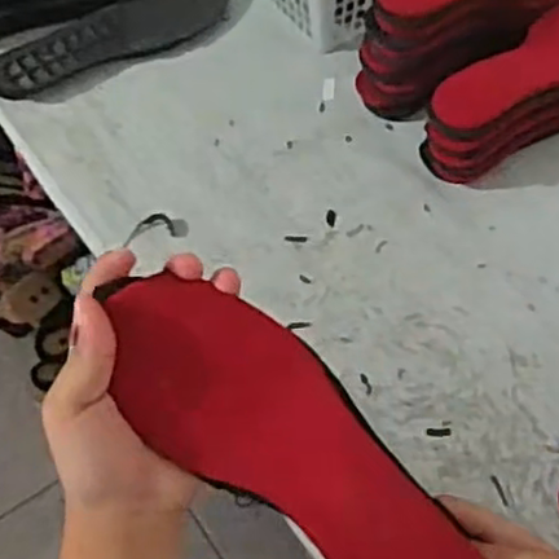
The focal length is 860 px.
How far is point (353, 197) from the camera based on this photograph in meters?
0.800

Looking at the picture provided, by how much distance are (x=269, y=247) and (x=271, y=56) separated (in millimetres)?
238

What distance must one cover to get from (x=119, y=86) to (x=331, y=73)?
212 millimetres

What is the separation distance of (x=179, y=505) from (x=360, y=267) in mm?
383

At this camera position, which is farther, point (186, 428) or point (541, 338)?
point (541, 338)

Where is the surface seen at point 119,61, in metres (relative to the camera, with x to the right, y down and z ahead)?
(-0.160, -0.219, 0.890)

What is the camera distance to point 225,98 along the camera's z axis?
0.867m

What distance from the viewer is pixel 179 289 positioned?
402mm

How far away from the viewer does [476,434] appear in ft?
2.227

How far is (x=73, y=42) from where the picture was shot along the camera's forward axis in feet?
2.923

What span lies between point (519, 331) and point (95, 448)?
0.439 meters

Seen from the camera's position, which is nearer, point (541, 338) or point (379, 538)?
point (379, 538)

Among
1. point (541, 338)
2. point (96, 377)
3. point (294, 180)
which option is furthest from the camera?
point (294, 180)

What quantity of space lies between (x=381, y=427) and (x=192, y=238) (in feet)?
0.786

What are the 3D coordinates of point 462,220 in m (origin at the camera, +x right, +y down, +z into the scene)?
(0.168, -0.054, 0.782)

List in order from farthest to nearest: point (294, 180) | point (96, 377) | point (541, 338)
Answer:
point (294, 180)
point (541, 338)
point (96, 377)

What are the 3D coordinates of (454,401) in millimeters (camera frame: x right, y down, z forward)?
(143, 100, 694)

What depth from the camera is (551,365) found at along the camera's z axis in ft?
2.306

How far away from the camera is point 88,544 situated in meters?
0.396

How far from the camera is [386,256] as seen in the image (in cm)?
76.4

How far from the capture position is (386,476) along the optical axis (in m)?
0.401

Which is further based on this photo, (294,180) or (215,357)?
(294,180)

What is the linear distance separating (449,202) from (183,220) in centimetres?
24.4
